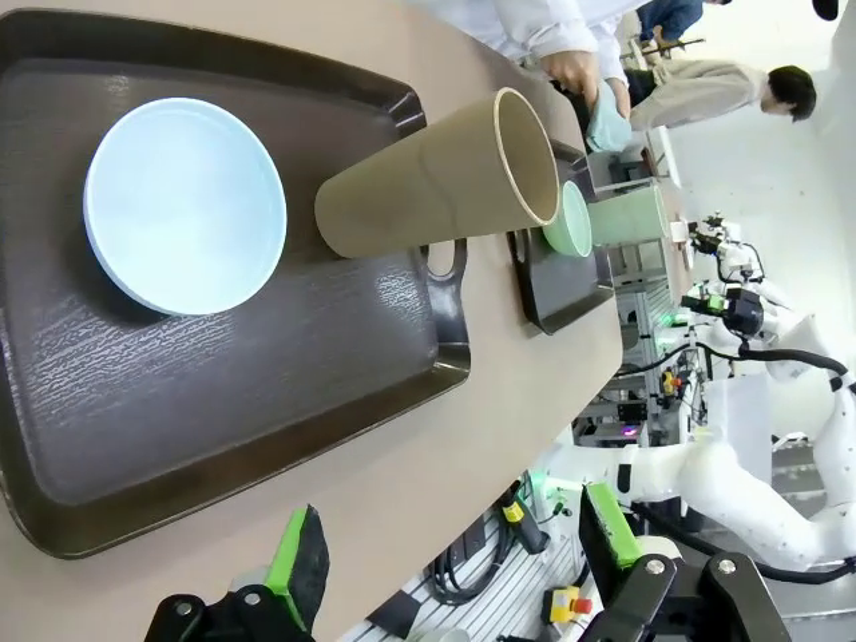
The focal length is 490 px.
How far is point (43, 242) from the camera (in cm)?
19.4
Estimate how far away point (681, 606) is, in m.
0.08
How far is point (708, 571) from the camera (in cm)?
8.2
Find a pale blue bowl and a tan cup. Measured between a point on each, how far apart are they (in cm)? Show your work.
Pale blue bowl: pixel (182, 194), depth ~ 23.9 cm
Tan cup: pixel (474, 174), depth ~ 27.6 cm
Gap across the image ~ 16.4 cm
Depth gap = 27.6 - 23.9 = 3.7 cm
Total distance = sqrt(gap across the image**2 + depth gap**2) = sqrt(16.4**2 + 3.7**2) = 16.8 cm
